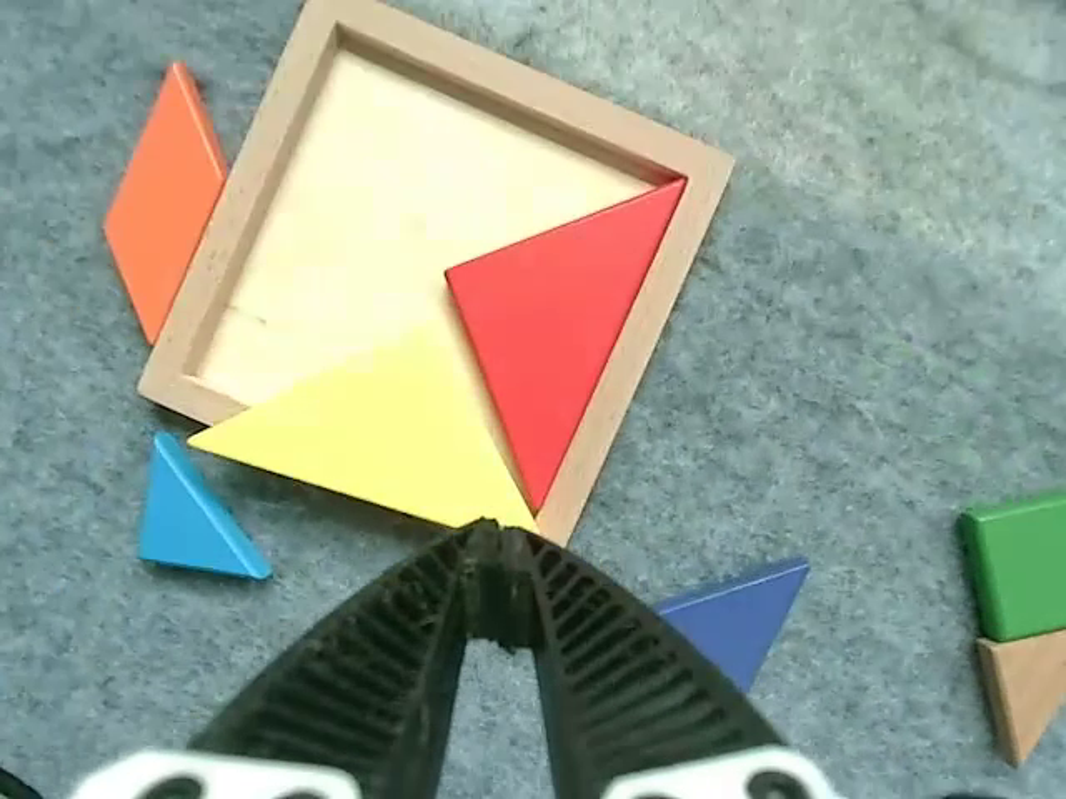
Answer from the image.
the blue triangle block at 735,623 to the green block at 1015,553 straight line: 75 millimetres
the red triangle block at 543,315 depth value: 194 millimetres
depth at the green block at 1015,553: 196 millimetres
